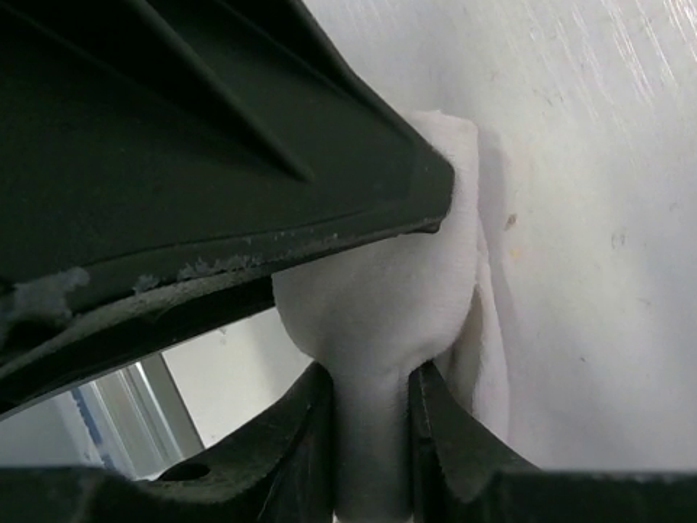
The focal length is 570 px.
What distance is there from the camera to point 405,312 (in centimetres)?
12.1

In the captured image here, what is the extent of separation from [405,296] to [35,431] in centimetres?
29.4

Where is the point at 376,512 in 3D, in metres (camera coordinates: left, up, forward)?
(-0.006, -0.054, 0.120)

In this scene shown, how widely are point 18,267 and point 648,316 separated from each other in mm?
111

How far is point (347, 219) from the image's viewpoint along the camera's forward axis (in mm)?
85

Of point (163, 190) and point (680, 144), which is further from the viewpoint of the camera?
point (680, 144)

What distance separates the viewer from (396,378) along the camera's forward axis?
0.121 meters

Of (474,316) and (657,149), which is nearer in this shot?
(657,149)

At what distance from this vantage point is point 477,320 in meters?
0.135

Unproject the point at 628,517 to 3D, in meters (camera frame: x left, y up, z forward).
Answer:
(-0.016, -0.015, 0.030)

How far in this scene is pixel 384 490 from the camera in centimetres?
11.9

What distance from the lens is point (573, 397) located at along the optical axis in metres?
0.128

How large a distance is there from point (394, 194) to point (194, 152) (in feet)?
0.113

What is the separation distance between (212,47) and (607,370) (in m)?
0.102

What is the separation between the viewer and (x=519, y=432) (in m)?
0.139

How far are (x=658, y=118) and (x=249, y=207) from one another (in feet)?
0.263

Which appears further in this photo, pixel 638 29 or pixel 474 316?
pixel 474 316

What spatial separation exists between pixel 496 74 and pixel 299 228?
0.070 meters

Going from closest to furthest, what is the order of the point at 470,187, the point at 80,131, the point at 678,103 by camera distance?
the point at 80,131 → the point at 678,103 → the point at 470,187

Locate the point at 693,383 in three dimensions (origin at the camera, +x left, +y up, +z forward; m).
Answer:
(-0.071, -0.025, 0.111)

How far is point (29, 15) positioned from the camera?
64mm

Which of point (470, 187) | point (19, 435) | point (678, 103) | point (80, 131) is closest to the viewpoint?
point (80, 131)

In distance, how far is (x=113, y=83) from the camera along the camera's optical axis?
0.069 metres
